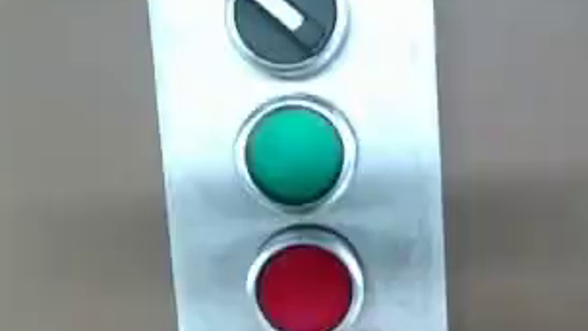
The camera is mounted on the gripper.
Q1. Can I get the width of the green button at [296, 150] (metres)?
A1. 0.024 metres

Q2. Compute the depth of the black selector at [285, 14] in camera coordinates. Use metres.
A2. 0.173 metres

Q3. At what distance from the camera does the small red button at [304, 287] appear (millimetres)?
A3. 183 millimetres

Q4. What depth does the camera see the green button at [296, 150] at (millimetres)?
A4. 180 millimetres

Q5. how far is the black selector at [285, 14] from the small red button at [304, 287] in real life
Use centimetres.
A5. 6.5 centimetres

